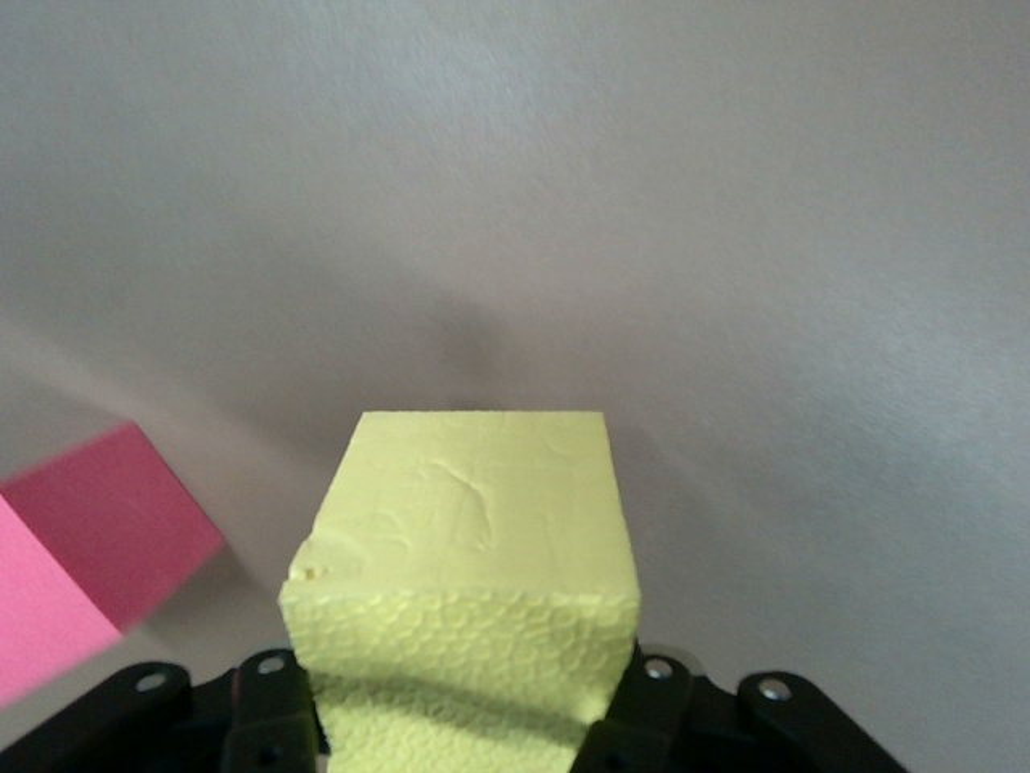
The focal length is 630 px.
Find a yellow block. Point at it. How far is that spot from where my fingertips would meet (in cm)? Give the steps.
Where the fingertips would meet: at (481, 629), depth ≈ 16.4 cm
Yellow block: at (459, 599), depth ≈ 10.1 cm
Forward = object depth − fingertip depth = 10.1 − 16.4 = -6.3 cm
Right of the fingertips ≈ 0.1 cm
Down from the fingertips ≈ -2.9 cm
Distance = √(forward² + right² + down²) = √((-6.3)² + 0.1² + (-2.9)²) = 6.9 cm
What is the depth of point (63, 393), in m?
0.24
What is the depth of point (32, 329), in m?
0.23
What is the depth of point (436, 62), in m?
0.20
